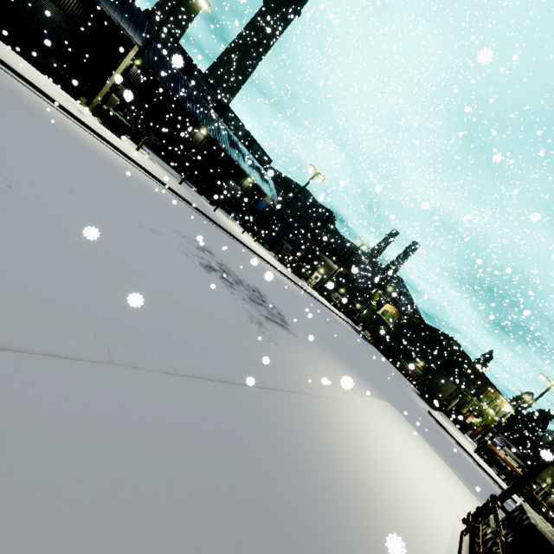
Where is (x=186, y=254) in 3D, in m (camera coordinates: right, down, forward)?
(-3.26, -0.83, 9.98)

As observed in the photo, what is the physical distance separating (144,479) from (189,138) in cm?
3876

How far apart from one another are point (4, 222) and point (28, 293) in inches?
64.7

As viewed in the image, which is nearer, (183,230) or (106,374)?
(106,374)

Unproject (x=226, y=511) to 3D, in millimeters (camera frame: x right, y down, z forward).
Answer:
(-530, 2452, 2900)

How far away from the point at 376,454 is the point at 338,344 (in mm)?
12457

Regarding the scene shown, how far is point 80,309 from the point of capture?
404 centimetres

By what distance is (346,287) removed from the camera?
148 ft

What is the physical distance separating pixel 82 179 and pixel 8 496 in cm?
868

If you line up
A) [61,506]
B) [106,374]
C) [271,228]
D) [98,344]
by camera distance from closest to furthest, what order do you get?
1. [61,506]
2. [106,374]
3. [98,344]
4. [271,228]

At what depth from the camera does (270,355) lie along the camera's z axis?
8188 mm

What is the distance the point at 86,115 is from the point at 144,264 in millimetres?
14905

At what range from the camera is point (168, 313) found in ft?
18.9

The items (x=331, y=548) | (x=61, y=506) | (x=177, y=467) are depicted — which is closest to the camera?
(x=61, y=506)

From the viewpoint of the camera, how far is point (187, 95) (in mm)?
29312

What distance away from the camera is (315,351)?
42.1ft

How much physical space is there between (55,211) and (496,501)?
13.6m

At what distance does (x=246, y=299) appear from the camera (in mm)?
11125

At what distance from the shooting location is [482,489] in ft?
53.7

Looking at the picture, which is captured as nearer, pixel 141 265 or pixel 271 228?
pixel 141 265

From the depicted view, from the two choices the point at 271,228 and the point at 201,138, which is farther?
the point at 271,228

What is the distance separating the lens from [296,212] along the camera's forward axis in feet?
135

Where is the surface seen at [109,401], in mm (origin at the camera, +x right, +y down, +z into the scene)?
(-1761, 1306, 2912)
